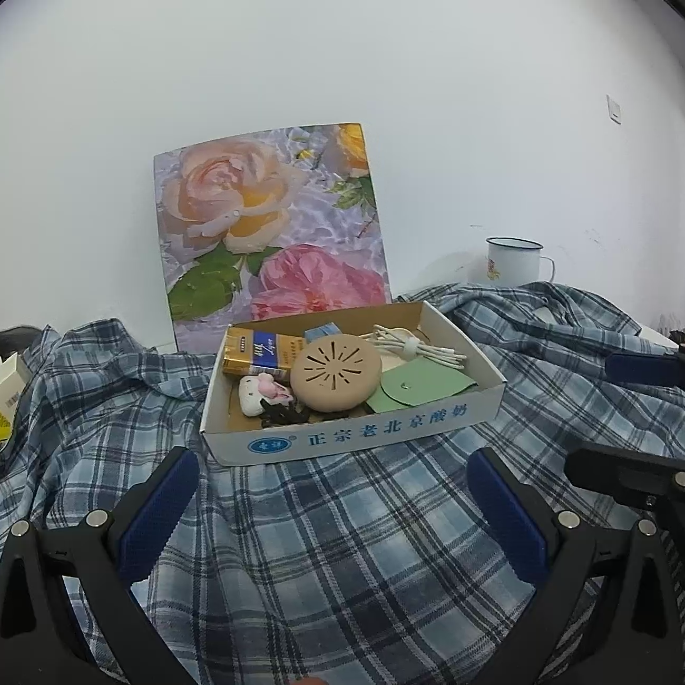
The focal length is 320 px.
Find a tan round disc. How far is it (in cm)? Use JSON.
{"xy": [336, 377], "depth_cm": 27.4}
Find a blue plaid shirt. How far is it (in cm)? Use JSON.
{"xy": [323, 527], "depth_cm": 18.5}
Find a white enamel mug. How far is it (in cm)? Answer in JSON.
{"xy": [516, 261], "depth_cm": 45.7}
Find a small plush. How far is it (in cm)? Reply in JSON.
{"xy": [263, 395], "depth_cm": 27.5}
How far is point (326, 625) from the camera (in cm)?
12.6
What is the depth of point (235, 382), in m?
0.324
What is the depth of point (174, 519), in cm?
8.3
